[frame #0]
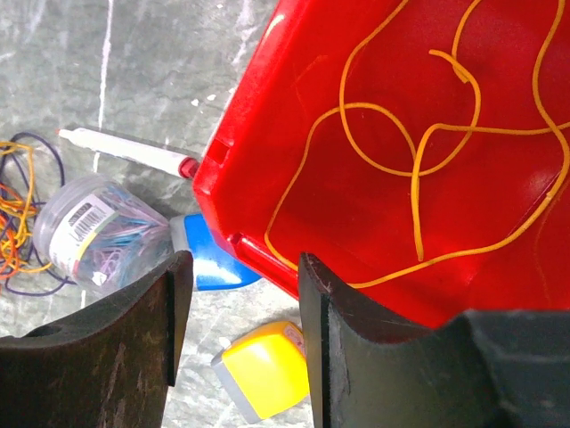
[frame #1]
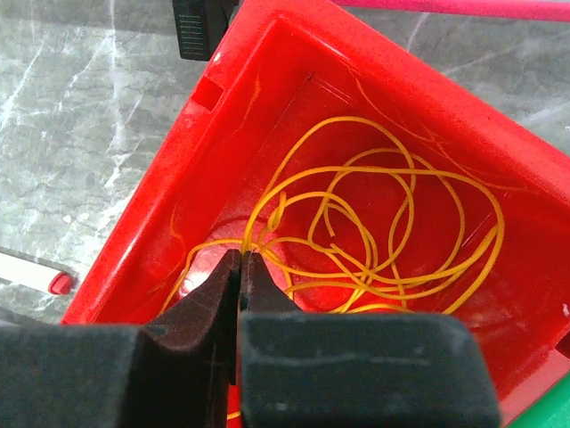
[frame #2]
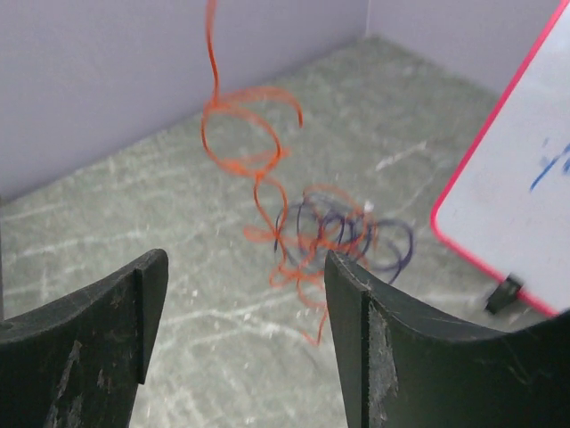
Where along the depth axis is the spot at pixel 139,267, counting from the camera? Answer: Roughly 11.6 cm.
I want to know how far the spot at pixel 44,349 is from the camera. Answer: Roughly 6.3 cm.
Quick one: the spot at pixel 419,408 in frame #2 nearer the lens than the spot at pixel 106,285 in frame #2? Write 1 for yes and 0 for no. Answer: 1
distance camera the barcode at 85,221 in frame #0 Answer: Roughly 19.2 cm.
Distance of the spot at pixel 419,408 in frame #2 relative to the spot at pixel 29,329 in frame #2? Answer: Roughly 7.1 cm.
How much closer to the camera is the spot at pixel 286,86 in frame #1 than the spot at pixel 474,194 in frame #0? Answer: 3.0 cm.
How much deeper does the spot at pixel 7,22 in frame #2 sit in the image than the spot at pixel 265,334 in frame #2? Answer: Roughly 6.7 cm.
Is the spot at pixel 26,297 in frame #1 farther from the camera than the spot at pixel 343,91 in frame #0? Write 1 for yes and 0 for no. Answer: 1
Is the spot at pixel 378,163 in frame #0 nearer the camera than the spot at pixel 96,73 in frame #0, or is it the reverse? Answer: The spot at pixel 378,163 in frame #0.
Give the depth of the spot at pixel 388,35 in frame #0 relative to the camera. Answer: Roughly 17.6 cm.
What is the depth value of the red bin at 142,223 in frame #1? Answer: Roughly 11.0 cm.
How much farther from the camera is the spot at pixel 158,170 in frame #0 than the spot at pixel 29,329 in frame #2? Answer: 16.4 cm.
